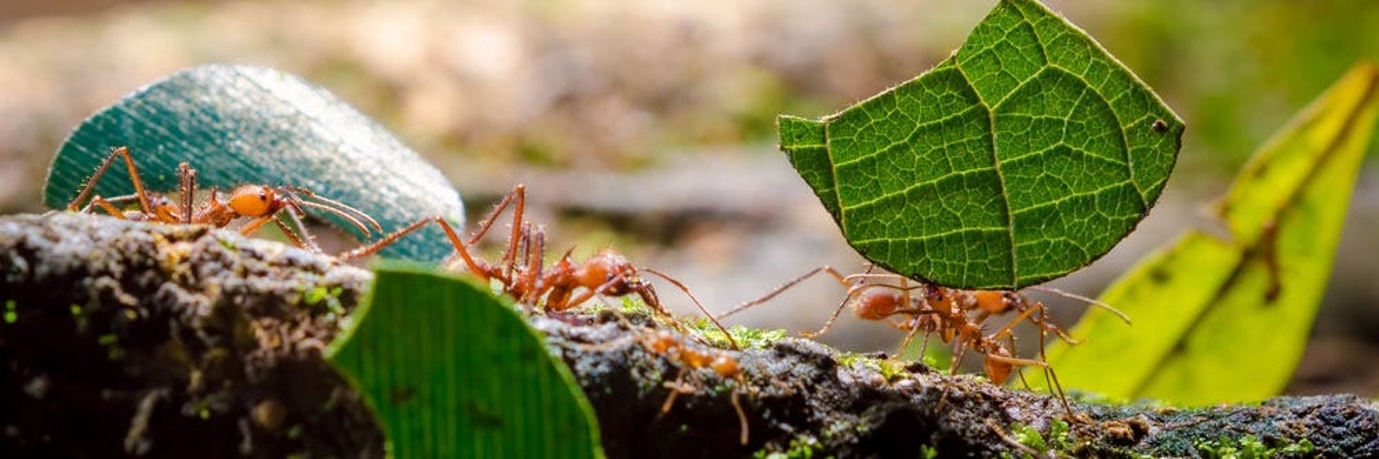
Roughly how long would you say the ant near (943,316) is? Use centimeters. 1.7
